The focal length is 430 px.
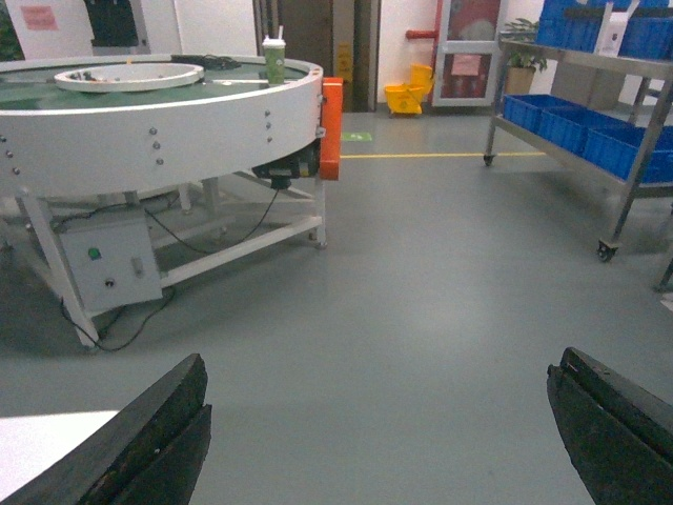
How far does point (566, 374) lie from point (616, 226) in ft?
7.61

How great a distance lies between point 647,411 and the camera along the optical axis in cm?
7.5

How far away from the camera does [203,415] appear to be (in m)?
0.11

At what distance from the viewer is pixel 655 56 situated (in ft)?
6.84

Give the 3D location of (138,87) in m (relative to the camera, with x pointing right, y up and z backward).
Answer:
(-0.814, 0.687, -1.654)

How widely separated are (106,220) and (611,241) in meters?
2.20

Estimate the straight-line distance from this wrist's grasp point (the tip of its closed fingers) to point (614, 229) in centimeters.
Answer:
234.8

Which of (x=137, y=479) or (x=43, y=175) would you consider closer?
(x=137, y=479)

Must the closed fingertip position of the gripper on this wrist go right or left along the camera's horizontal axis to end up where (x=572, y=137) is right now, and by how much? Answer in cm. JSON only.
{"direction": "right", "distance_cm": 125.8}

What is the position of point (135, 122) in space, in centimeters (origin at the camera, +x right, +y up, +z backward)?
(-60.3, 40.2, -120.8)

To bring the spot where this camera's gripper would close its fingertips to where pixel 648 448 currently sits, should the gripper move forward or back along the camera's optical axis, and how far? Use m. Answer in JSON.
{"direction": "back", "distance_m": 0.027}

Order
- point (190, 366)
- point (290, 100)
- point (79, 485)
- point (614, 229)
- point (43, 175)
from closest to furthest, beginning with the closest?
1. point (79, 485)
2. point (190, 366)
3. point (43, 175)
4. point (290, 100)
5. point (614, 229)

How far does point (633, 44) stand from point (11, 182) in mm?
2742

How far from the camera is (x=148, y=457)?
7.7 cm

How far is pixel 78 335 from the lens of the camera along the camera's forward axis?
1.52 m

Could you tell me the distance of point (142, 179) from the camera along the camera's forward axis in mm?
1281

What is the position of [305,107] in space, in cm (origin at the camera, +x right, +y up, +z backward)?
(-15.8, 60.0, -163.8)

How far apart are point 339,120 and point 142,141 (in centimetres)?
85.8

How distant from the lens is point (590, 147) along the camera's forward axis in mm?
2235

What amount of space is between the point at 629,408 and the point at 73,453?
95 millimetres

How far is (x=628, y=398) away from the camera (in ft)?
0.26

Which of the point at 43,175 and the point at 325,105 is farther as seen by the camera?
the point at 325,105

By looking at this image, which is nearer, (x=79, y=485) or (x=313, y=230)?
(x=79, y=485)

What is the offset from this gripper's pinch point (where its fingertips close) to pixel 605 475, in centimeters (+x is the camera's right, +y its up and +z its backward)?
(4.3, -2.0, 1.5)

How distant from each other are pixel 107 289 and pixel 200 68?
111.3cm

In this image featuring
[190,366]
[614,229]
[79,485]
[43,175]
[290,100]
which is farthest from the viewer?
[614,229]

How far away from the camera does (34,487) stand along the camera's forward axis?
63mm
